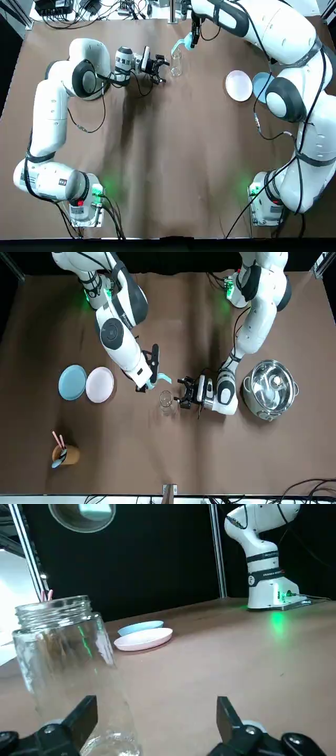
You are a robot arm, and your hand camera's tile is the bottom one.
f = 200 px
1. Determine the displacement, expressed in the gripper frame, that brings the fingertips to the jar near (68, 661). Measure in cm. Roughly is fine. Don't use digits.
Seven centimetres to the left, three centimetres up, zero centimetres back.
